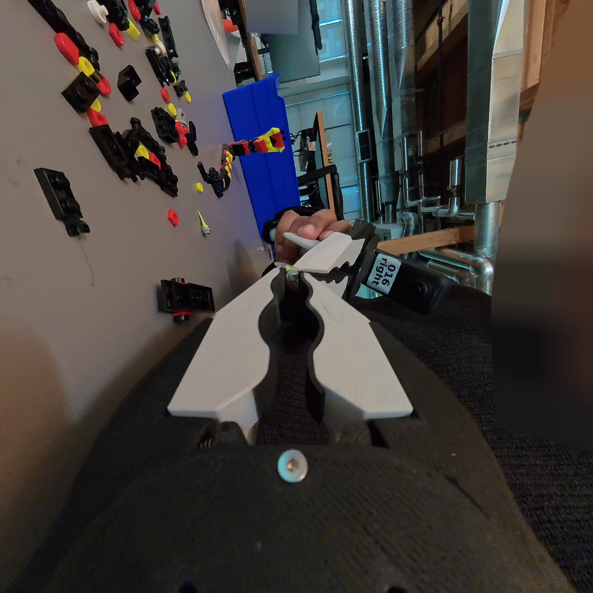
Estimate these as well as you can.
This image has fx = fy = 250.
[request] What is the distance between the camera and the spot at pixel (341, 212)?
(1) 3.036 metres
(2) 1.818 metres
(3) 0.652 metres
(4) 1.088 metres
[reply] 2
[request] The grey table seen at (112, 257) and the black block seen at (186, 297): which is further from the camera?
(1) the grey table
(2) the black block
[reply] 2
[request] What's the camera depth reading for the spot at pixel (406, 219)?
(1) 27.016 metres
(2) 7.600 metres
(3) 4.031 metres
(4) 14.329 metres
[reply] 3
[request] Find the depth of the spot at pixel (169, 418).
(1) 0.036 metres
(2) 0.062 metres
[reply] 2
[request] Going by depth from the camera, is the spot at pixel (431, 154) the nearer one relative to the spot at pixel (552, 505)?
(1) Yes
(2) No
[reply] 2
